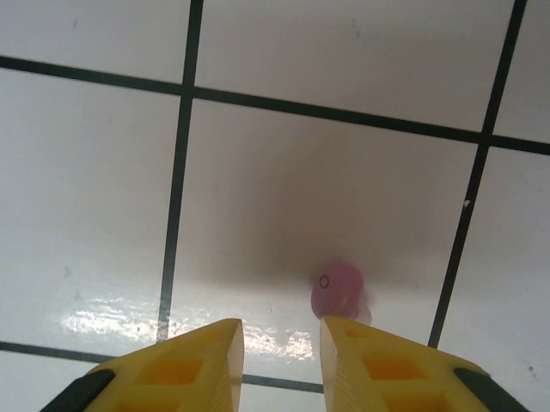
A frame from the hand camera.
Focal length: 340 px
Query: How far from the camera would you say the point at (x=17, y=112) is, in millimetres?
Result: 110 mm
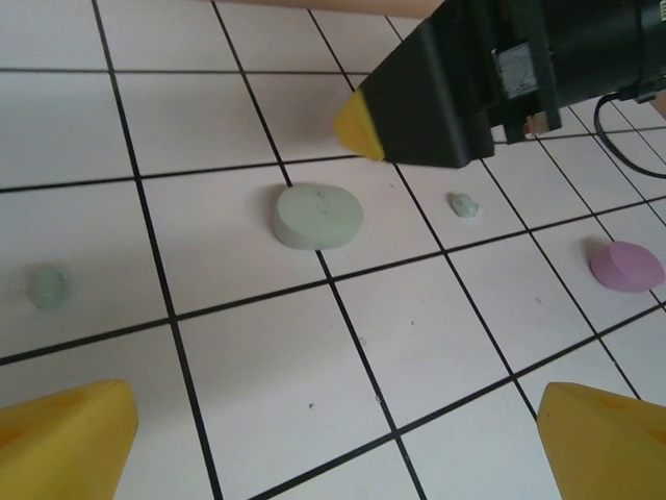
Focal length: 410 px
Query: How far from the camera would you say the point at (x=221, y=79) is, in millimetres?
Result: 333 mm
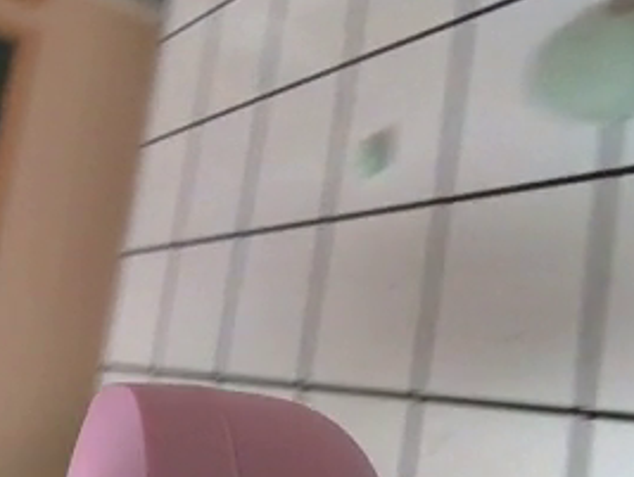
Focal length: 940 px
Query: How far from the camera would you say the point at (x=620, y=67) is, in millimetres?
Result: 415 mm
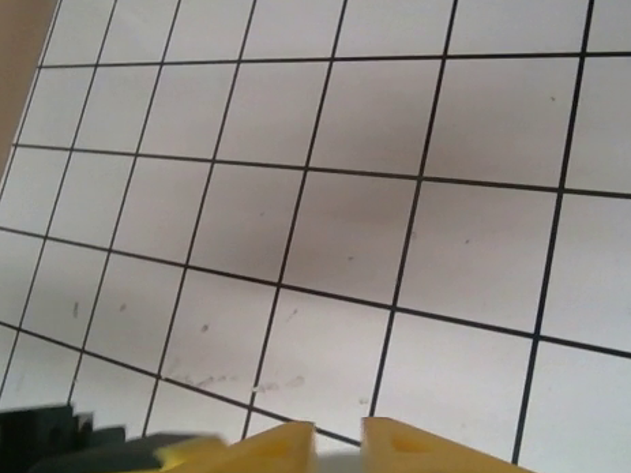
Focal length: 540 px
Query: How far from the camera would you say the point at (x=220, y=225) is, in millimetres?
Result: 482 mm
